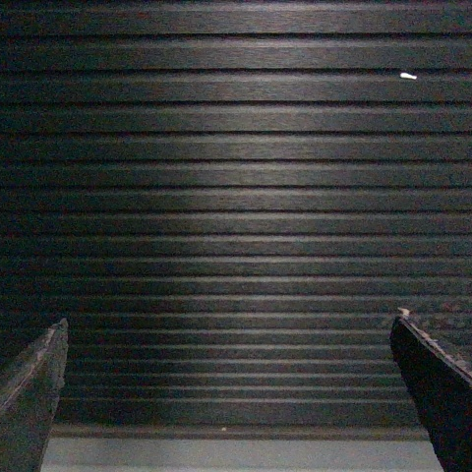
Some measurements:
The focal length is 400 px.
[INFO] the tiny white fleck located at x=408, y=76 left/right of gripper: right
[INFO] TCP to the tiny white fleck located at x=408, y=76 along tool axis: 240 millimeters
